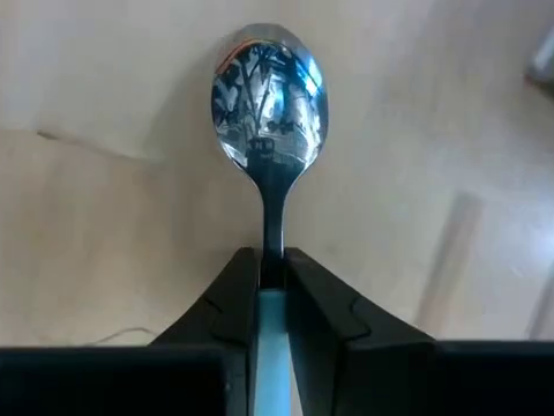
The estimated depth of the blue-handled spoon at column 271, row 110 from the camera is 8.7 cm.
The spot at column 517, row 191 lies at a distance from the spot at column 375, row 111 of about 5.5 cm.
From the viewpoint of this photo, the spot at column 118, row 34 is 9.0 cm away.
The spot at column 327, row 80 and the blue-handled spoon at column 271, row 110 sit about 2.7 cm from each other.
